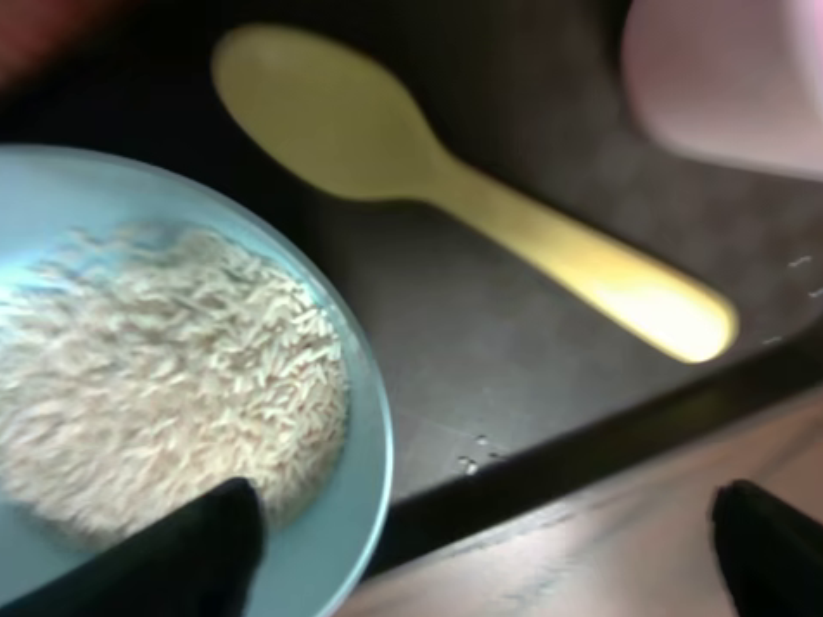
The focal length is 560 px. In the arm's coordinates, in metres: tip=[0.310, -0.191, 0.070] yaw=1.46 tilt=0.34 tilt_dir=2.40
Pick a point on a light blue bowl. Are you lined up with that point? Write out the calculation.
Light blue bowl: at (11, 192)
Where the gripper would land: (433, 381)
Gap right in the image ≈ -0.087 m
Gap up in the image ≈ 0.053 m
Image right, in the arm's axes = (cos(yaw), sin(yaw)) = (cos(1.46), sin(1.46)) = (0.111, 0.994)
Image up, in the arm's axes = (-sin(yaw), cos(yaw)) = (-0.994, 0.111)
Move = gap right × image right + gap up × image up = -0.087 × (0.111, 0.994) + 0.053 × (-0.994, 0.111) = (-0.062, -0.081) m
Goal = tip + move = (0.310, -0.191) + (-0.062, -0.081) = (0.248, -0.272) m
Length of the move = √((-0.062)² + (-0.081)²) = 0.102 m
Lined up (within 0.02 m)? 0.102 ≥ 0.02, so no
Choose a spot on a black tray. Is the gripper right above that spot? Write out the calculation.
Black tray: at (535, 394)
Where the gripper would land: (433, 381)
Gap right in the image ≈ 0.031 m
Gap up in the image ≈ -0.007 m
Image right, in the arm's axes = (cos(yaw), sin(yaw)) = (cos(1.46), sin(1.46)) = (0.111, 0.994)
Image up, in the arm's axes = (-sin(yaw), cos(yaw)) = (-0.994, 0.111)
Move = gap right × image right + gap up × image up = 0.031 × (0.111, 0.994) + (-0.007) × (-0.994, 0.111) = (0.010, 0.030) m
Goal = tip + move = (0.310, -0.191) + (0.010, 0.030) = (0.320, -0.161) m
Length of the move = √(0.010² + 0.030²) = 0.032 m
Lined up (within 0.02 m)? 0.032 ≥ 0.02, so no
